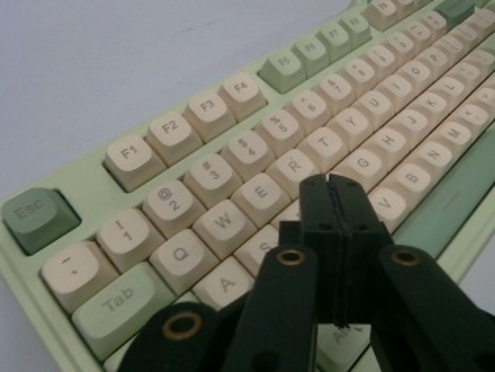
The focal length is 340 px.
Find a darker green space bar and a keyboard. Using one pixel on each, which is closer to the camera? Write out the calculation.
Darker green space bar: pixel (433, 223), depth ≈ 13.4 cm
Keyboard: pixel (414, 99), depth ≈ 17.7 cm
Depths: 13.4 < 17.7
Closer to the camera: darker green space bar
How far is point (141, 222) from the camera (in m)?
0.119
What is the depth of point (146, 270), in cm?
11.3
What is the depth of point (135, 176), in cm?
13.0
